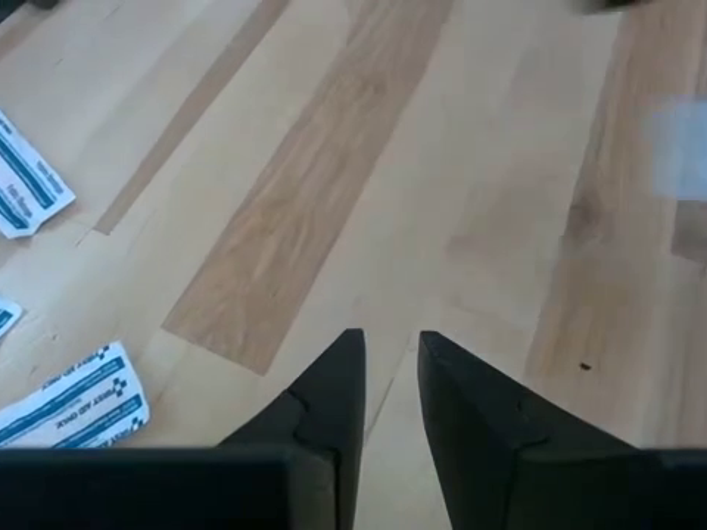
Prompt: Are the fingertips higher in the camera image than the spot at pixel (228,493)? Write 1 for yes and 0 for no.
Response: 1

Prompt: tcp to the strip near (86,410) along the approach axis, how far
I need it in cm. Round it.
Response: about 4 cm

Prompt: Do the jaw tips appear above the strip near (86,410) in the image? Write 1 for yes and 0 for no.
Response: 1

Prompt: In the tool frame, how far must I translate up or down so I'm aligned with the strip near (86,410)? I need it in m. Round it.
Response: down: 0.05 m

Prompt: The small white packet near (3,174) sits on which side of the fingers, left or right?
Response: left

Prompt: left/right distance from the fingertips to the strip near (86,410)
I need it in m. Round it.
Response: left: 0.10 m

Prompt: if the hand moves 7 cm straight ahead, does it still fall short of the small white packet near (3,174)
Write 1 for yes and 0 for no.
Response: 1

